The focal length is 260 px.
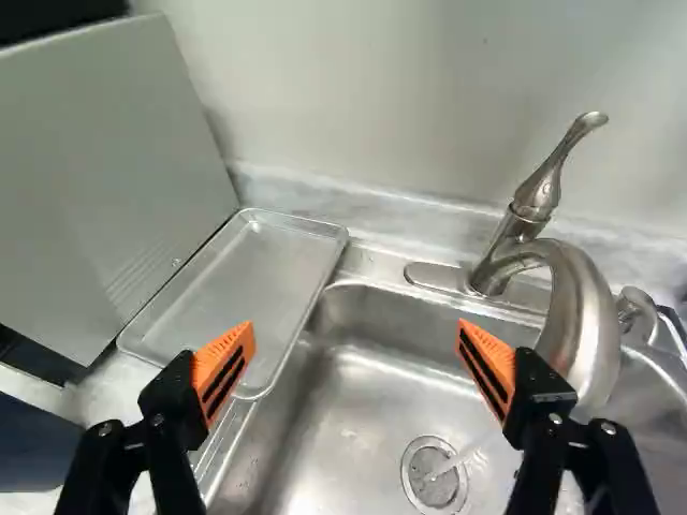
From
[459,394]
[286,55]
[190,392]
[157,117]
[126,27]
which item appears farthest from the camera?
[459,394]

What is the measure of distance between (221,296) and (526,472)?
1.331 ft

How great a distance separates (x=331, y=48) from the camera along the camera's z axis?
31.9 cm

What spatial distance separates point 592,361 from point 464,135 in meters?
0.308

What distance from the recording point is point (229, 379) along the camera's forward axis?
0.146 metres

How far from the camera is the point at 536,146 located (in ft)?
1.085

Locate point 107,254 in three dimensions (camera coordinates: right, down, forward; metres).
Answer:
(-0.284, -0.017, 0.289)

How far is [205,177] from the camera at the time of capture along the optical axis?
398mm

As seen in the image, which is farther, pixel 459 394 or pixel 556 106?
pixel 459 394

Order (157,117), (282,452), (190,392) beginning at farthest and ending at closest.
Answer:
1. (282,452)
2. (157,117)
3. (190,392)

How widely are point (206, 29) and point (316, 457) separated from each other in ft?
2.209

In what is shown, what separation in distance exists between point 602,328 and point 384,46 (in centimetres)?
36.0

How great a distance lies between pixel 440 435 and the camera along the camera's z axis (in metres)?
0.446

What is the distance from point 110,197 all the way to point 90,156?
0.045 m

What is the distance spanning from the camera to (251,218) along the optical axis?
19.58 inches

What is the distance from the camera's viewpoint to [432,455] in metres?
0.432

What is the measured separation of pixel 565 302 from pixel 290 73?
0.420 metres

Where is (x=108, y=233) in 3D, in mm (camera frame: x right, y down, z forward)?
(-277, -41, 284)

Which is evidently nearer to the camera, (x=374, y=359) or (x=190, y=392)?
(x=190, y=392)

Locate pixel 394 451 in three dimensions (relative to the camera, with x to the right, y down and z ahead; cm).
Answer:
(7.2, 31.5, 43.7)

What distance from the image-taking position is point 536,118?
0.309m

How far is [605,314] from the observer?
161 mm

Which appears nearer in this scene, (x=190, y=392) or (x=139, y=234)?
(x=190, y=392)
